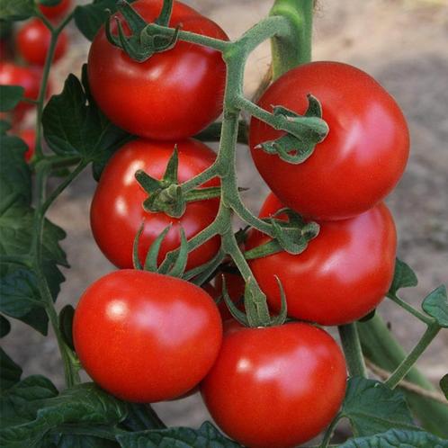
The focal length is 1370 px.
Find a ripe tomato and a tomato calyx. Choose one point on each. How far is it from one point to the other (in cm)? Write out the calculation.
Ripe tomato: pixel (344, 147), depth ≈ 55.7 cm
Tomato calyx: pixel (171, 191), depth ≈ 57.5 cm
Gap across the image ≈ 7.3 cm
Depth gap = 57.5 - 55.7 = 1.8 cm
Straight-line distance = √(gap across the image² + depth gap²) = √(7.3² + 1.8²) = 7.5 cm
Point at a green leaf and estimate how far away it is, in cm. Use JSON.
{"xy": [80, 125], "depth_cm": 67.4}
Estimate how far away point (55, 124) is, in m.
0.681
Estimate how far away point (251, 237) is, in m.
0.611
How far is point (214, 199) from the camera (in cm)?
60.2
